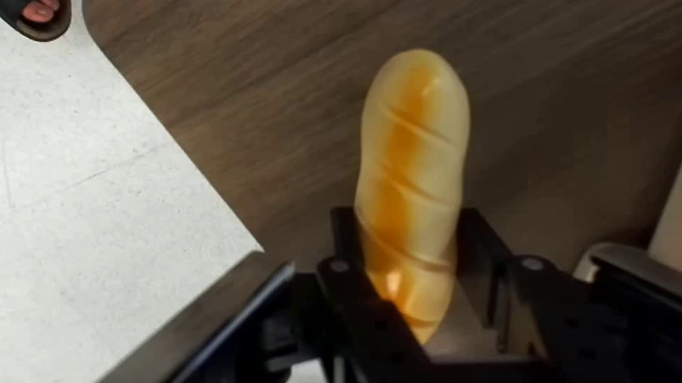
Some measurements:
Would you say the spot at pixel (367, 302) sits under 70 millimeters away from the camera? Format: JSON
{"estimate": false}
If you measured from the camera, how much farther would the spot at pixel (157, 316) be than the spot at pixel (671, 263) in mm? Format: JSON
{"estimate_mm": 1004}
What's the distance between the spot at pixel (157, 316) and the spot at pixel (531, 350) in mm? Format: JSON
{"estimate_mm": 1198}
What's the length of the vector from the spot at pixel (66, 157) to the spot at pixel (76, 160) in mm? Format: JSON
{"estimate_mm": 20}
For this photo, is the spot at pixel (531, 350) or the spot at pixel (76, 160) closer to the camera? Format: JSON
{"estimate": "spot at pixel (531, 350)"}
Give me the direct distance from the spot at pixel (35, 282) to the spot at pixel (367, 302). Give it in mm. Format: JSON
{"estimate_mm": 1254}
farther from camera: the spot at pixel (66, 157) or the spot at pixel (35, 282)? Format: JSON
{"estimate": "spot at pixel (35, 282)"}
